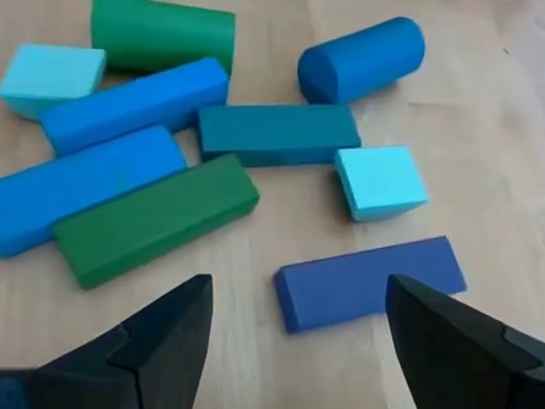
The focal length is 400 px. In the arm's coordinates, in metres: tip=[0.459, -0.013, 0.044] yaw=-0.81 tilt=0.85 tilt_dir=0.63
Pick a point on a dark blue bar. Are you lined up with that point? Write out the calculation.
Dark blue bar: at (369, 283)
Going straight down, the gripper lands at: (272, 329)
Error right in the picture ≈ 0.036 m
Error up in the picture ≈ 0.016 m
Picture right, in the arm's axes = (cos(yaw), sin(yaw)) = (cos(-0.81), sin(-0.81)) = (0.689, -0.724)
Picture up, in the arm's axes = (-sin(yaw), cos(yaw)) = (0.724, 0.689)
Move = error right × picture right + error up × picture up = 0.036 × (0.689, -0.724) + 0.016 × (0.724, 0.689) = (0.036, -0.015) m
Goal = tip + move = (0.459, -0.013) + (0.036, -0.015) = (0.495, -0.028) m
Distance to move = √(0.036² + (-0.015)²) = 0.039 m
Lined up (within 0.02 m)? 0.039 ≥ 0.02, so no
